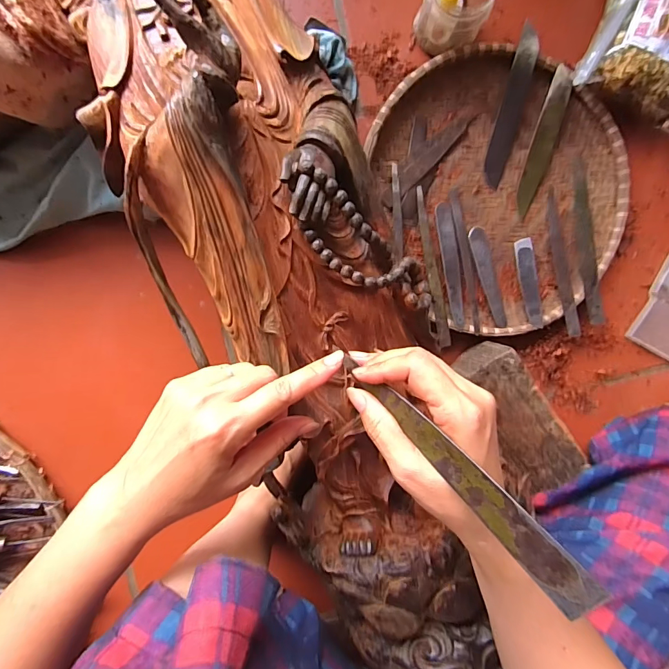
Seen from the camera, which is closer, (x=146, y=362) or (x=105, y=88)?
(x=105, y=88)

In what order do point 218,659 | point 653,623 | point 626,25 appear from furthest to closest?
point 626,25 > point 653,623 > point 218,659

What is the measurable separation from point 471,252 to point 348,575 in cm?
38.8

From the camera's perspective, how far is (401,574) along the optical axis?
31.1 cm

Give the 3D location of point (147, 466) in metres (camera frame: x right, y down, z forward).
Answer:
(-0.112, 0.079, 0.239)

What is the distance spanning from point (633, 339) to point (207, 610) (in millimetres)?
610

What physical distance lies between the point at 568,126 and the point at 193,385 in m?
0.55

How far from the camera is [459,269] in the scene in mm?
505

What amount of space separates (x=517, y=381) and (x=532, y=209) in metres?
0.23

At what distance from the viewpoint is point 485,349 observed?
1.596 ft

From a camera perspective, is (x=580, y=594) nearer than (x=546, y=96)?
Yes

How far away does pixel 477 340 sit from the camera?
0.51 metres

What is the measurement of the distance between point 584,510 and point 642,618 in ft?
0.37

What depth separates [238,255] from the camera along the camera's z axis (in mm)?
263

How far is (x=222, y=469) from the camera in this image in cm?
24.0

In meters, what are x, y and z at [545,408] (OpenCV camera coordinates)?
(0.245, 0.086, 0.464)

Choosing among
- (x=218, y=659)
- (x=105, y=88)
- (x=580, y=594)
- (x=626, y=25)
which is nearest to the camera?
(x=218, y=659)

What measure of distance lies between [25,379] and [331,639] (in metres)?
0.47

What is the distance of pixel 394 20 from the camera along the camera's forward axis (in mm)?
489

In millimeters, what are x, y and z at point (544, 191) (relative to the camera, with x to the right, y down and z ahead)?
(272, -185, 519)

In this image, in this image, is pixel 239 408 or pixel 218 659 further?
pixel 239 408

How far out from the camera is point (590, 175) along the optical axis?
1.723ft

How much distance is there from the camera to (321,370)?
0.25 m
